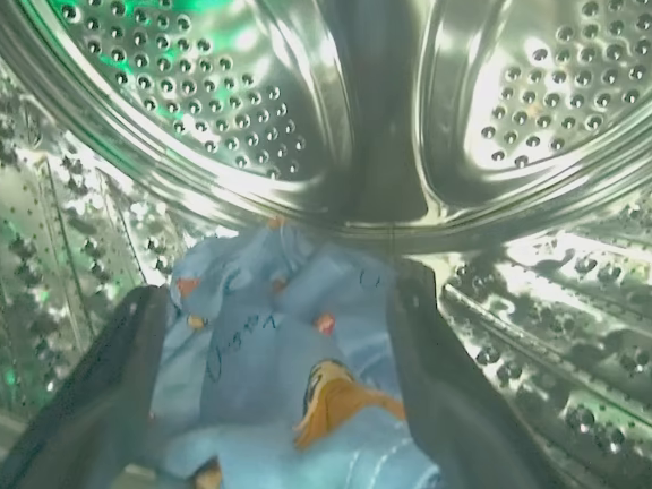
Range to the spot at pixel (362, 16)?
~0.310m.

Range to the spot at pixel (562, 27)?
~0.312m.

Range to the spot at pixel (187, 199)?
~0.379m.

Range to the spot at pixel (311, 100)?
~0.352m.

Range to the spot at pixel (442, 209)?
~0.392m.

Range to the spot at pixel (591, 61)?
~0.321m.

